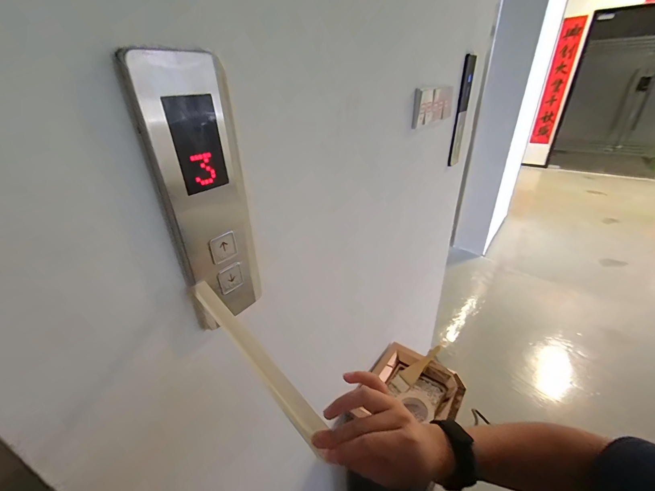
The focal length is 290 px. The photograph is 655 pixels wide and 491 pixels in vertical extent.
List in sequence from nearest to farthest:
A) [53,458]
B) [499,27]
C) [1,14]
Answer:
1. [53,458]
2. [1,14]
3. [499,27]

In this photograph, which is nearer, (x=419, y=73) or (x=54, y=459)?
(x=54, y=459)

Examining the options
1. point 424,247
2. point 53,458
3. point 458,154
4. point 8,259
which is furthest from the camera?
point 424,247

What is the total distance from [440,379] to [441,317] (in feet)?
4.29

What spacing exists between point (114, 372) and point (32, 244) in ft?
0.49

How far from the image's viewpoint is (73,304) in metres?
0.26

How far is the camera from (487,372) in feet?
6.03

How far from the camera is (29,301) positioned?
233 mm

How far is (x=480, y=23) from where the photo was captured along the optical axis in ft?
2.97

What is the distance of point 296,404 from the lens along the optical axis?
290mm

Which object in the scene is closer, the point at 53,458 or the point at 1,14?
the point at 53,458

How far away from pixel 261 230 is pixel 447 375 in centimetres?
82.3

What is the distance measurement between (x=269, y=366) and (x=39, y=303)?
0.20 m

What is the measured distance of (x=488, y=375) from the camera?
182.6 cm

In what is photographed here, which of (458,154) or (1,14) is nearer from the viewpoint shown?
(1,14)

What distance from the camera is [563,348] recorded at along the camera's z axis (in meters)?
1.95

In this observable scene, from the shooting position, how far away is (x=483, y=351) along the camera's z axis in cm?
232.2

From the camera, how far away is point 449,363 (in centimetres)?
179.6

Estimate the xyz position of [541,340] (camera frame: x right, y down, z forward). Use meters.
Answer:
(1.594, 0.709, 2.169)

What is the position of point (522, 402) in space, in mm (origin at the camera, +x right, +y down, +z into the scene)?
(1144, 916, 1707)

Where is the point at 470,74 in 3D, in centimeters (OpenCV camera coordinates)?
(46.1, -55.2, 93.9)

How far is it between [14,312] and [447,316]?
235.1 cm
